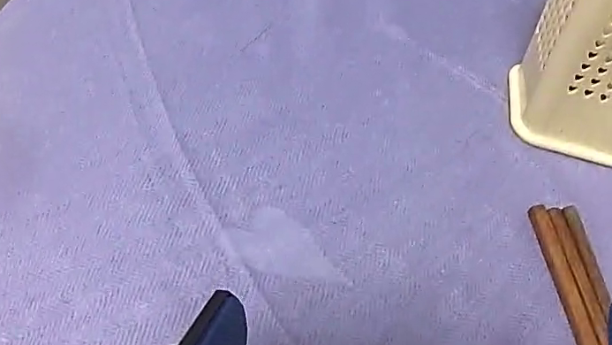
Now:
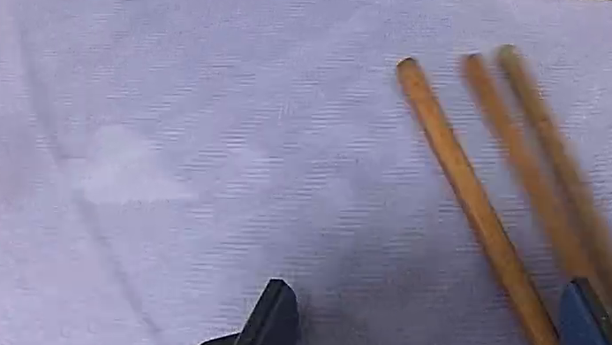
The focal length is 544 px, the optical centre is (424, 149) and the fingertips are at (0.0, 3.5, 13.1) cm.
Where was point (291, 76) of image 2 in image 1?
[416, 199]
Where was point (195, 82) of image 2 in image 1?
[339, 186]
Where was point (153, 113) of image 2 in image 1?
[306, 205]
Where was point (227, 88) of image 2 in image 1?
[366, 198]
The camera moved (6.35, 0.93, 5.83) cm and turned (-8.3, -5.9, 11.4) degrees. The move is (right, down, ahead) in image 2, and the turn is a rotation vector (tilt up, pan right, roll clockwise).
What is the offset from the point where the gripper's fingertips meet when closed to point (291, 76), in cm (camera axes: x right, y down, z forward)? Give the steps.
In image 1: (416, 199)
Lens distortion: small
With the camera's turn undone = (416, 199) rotated by (8.3, 5.9, -11.4) degrees = (474, 116)
Shift in x = 474 - 291 = 183 px
Pixels from centre = 474 - 424 = 50 px
Depth = (focal length * move right - pixels from centre * move ahead) / shift = (544 * 6.35 - 50 * 5.83) / 183 = (3454.4 - 291.5) / 183 = 3162.9 / 183 = 17.3 cm
Right of the camera = (x - centre x) * depth / focal length = (291 - 424) * 17.3 / 544 = -4.2 cm
Down from the camera = (y - centre y) * depth / focal length = (76 - 149) * 17.3 / 544 = -2.3 cm
From the fingertips = (right, down, depth) - fingertips = (-4.2, -2.3, 17.3) - (0.0, 3.5, 13.1) = (-4.2, -5.8, 4.2) cm
Between the fingers? no
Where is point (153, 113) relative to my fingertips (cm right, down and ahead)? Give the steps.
In image 1: (306, 205)
Lens distortion: too large to triangulate
Depth by eye ≈ 15.6 cm
Right of the camera ≈ -8.6 cm
Down from the camera ≈ -1.1 cm
From the fingertips = (right, down, depth) - fingertips = (-8.6, -1.1, 15.6) - (0.0, 3.5, 13.1) = (-8.6, -4.6, 2.5) cm
Between the fingers? no
